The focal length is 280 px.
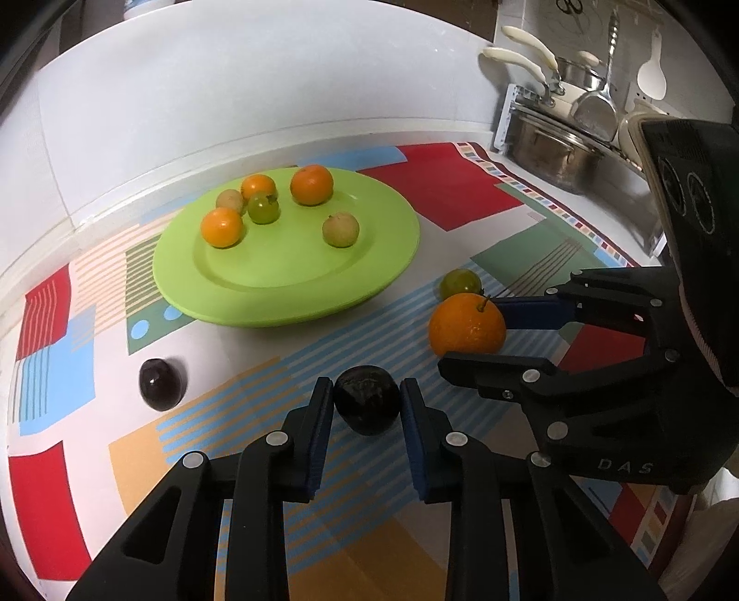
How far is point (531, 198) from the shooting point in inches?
13.42

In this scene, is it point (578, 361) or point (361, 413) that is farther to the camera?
point (578, 361)

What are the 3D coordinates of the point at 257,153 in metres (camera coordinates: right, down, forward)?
(-0.120, -0.177, 0.261)

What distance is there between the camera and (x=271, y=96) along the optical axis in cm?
23.0

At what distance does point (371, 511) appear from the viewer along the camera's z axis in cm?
10.3

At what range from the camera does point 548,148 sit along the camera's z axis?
0.370 m

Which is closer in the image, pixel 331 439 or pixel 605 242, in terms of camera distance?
pixel 331 439

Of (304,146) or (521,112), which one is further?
(521,112)

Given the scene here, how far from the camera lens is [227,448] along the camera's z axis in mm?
115

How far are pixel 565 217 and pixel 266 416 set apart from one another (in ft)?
1.412

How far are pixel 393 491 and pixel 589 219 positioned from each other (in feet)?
1.569

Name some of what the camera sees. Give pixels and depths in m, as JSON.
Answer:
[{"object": "dark wrinkled fruit", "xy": [367, 405], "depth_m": 0.105}, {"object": "dark plum", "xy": [162, 384], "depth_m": 0.113}, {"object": "green plate", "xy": [296, 287], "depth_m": 0.175}, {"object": "colourful patterned cloth", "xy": [462, 190], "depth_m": 0.315}, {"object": "large orange", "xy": [467, 324], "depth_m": 0.125}, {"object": "green tomato", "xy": [460, 282], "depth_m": 0.169}]

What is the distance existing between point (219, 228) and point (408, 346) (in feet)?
0.529

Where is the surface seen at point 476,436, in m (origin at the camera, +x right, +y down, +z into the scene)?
(0.056, 0.063, 0.127)

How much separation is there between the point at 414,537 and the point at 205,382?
0.132 meters

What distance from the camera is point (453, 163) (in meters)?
0.371

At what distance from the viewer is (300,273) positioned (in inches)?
7.47

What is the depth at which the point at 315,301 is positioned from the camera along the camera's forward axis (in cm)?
15.9
